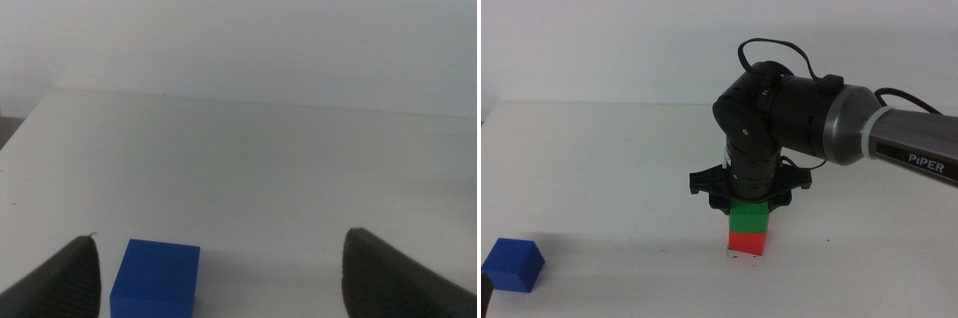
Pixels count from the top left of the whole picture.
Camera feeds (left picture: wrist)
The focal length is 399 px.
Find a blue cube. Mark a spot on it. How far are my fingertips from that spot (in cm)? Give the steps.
Where the fingertips would meet: at (224, 257), depth: about 11.9 cm
Blue cube: at (156, 278), depth: about 25.8 cm
Forward = object depth - fingertip depth = 25.8 - 11.9 = 13.9 cm
Right of the fingertips: about -3.9 cm
Down from the fingertips: about 4.7 cm
Straight-line distance = sqrt(forward^2 + right^2 + down^2) = sqrt(13.9^2 + (-3.9)^2 + 4.7^2) = 15.2 cm
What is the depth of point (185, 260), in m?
0.271
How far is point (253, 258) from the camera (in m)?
0.347
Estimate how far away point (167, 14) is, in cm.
55.7
